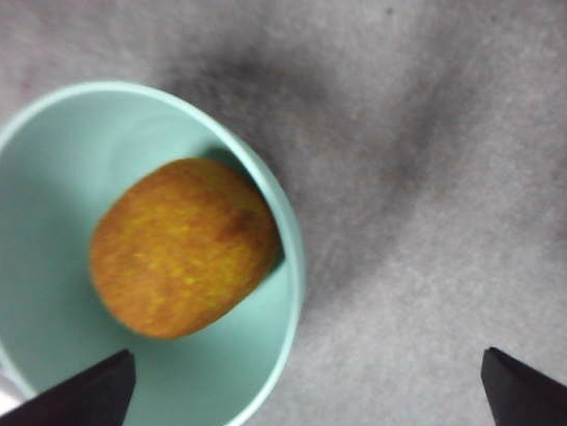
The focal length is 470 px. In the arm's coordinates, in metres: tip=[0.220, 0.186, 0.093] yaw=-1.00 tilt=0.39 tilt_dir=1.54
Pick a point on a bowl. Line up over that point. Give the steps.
Bowl: at (84, 142)
Going straight down, the gripper lands at: (365, 301)
Gap right in the picture: about -0.095 m
Gap up in the picture: about 0.059 m
Picture right, in the arm's axes = (cos(yaw), sin(yaw)) = (cos(-1.00), sin(-1.00)) = (0.540, -0.841)
Picture up, in the arm's axes = (-sin(yaw), cos(yaw)) = (0.841, 0.540)
Move = gap right * picture right + gap up * picture up = -0.095 * (0.540, -0.841) + 0.059 * (0.841, 0.540) = (-0.002, 0.112) m
Target = tip + move = (0.220, 0.186) + (-0.002, 0.112) = (0.218, 0.298) m
Distance to move = sqrt((-0.002)^2 + 0.112^2) = 0.112 m
Lined up before moving (within 0.02 m)? 0.112 >= 0.02, so no
